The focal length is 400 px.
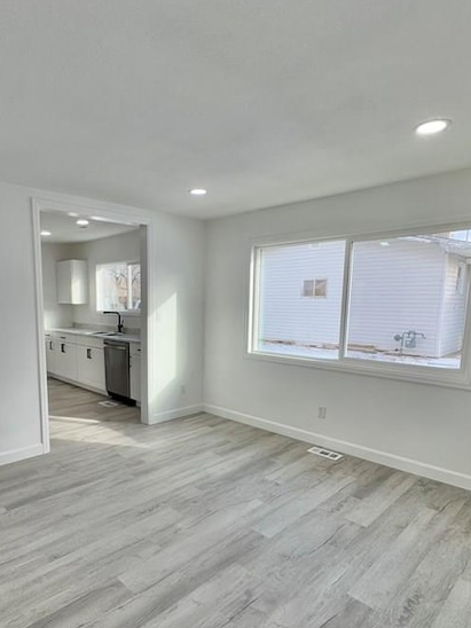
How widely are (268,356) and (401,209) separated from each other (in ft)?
6.30

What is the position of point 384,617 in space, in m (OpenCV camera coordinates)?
(0.71, 1.47, 1.85)

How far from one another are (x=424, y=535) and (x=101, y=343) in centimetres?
467

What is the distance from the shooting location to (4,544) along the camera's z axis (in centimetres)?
214

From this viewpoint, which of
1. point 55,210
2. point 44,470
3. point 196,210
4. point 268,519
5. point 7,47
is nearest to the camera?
point 7,47

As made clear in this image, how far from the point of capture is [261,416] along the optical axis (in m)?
4.65

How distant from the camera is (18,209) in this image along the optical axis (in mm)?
3482

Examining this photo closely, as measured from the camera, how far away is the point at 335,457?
3.82 m

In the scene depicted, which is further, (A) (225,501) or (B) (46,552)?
(A) (225,501)

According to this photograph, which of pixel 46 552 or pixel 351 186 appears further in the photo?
pixel 351 186

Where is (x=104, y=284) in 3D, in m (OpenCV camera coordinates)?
(-2.33, -0.48, 6.89)

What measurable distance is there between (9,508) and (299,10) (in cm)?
322

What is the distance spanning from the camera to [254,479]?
3.24m

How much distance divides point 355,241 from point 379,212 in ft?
1.01

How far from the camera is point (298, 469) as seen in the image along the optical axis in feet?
11.5

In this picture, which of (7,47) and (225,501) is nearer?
(7,47)

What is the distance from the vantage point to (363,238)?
3.94 m

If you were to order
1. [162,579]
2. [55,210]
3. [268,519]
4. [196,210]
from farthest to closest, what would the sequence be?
[196,210]
[55,210]
[268,519]
[162,579]

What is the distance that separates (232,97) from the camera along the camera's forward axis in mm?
2128

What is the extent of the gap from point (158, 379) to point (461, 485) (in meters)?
3.16

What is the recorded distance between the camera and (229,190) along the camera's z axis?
3.82m

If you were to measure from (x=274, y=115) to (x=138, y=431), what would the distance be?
135 inches

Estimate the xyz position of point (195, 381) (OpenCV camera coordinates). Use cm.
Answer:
(-56, 92, 521)
